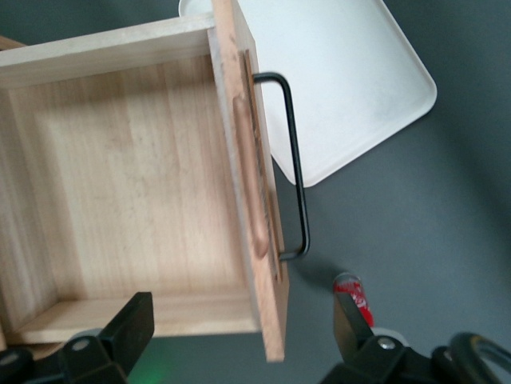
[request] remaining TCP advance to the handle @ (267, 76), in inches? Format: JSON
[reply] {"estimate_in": 5}
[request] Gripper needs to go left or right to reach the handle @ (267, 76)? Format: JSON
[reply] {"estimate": "right"}
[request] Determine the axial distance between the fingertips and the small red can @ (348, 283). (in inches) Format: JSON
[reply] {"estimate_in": 13}
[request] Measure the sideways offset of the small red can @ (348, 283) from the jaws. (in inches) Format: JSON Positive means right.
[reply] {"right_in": 6}
